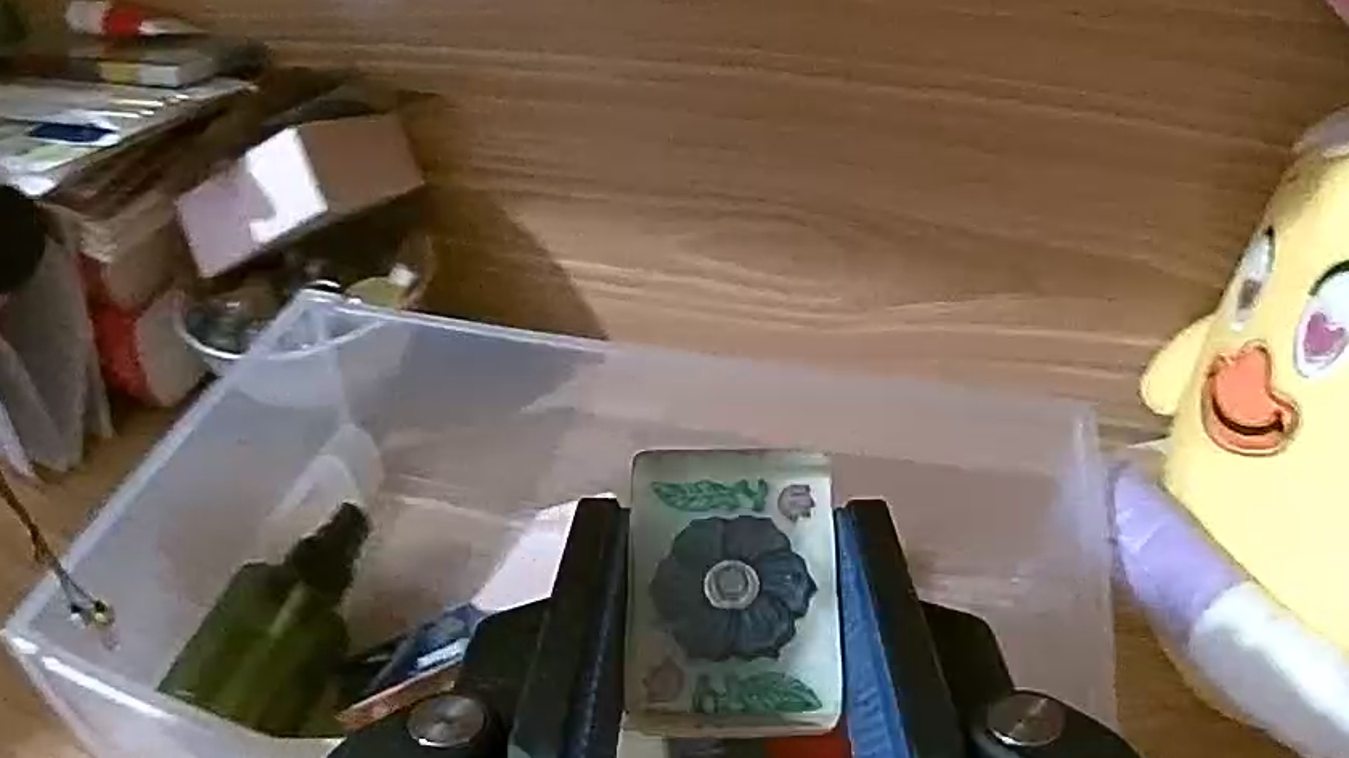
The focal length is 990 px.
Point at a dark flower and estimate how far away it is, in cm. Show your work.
Pixel: (734, 588)
Edges: (651, 592), (813, 583)
Size in pixels = sqrt((813 - 651)^2 + (592 - 583)^2) = 162 px
Real size: about 1.9 cm
Distance = focal length * real size / size in pixels = 990 * 1.9 / 162 = 11.6 cm
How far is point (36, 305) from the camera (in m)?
0.319
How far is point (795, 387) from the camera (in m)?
0.288
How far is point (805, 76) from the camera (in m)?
0.336
